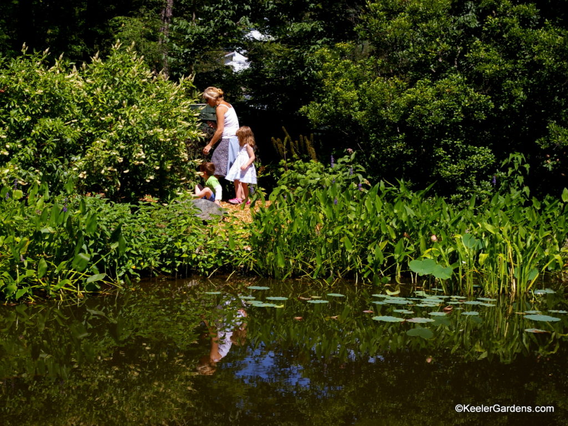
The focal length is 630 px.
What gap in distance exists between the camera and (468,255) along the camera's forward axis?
17.1ft

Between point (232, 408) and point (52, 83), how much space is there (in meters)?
4.85

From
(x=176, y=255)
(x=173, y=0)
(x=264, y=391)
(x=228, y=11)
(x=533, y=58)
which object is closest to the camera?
(x=264, y=391)

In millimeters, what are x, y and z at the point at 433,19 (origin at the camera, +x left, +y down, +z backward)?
(-2200, -2857, -9211)

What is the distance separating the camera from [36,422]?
8.21 feet

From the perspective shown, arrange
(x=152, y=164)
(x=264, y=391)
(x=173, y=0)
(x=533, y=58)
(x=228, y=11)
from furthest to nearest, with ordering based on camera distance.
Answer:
(x=173, y=0) → (x=228, y=11) → (x=533, y=58) → (x=152, y=164) → (x=264, y=391)

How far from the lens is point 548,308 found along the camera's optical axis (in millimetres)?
4730

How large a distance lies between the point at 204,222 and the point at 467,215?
251 centimetres

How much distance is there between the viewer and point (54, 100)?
655cm

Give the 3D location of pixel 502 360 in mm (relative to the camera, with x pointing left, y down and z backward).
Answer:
(-1204, 817, -3453)

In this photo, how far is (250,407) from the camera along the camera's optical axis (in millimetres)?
2703

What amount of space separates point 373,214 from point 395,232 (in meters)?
0.26

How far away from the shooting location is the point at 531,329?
4086 mm

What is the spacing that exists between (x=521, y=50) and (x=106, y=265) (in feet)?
21.1

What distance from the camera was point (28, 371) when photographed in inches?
123

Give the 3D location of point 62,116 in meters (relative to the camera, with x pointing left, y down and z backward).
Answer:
(2.37, -1.04, -6.68)

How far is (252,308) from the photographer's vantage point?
461 centimetres

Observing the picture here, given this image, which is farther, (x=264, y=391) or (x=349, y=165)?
(x=349, y=165)

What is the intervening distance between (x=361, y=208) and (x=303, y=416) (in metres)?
3.48

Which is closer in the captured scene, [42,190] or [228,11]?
[42,190]

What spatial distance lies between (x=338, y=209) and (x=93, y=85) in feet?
10.3

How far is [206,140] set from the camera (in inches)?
442

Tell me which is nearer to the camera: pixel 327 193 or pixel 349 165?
pixel 327 193
